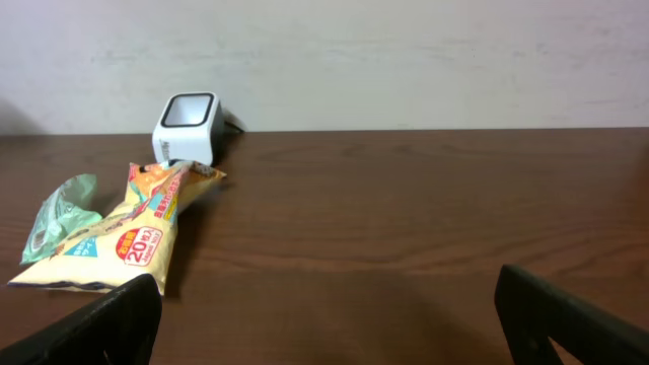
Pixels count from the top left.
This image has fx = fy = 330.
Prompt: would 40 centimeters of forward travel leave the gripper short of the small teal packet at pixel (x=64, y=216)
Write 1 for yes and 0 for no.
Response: 0

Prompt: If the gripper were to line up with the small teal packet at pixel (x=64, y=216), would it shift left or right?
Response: left

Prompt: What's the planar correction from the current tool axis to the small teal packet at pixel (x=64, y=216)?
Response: left 27.4 centimeters / down 10.6 centimeters

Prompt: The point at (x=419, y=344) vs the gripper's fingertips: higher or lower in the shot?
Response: lower

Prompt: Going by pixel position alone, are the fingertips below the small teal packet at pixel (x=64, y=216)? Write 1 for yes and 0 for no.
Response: 1

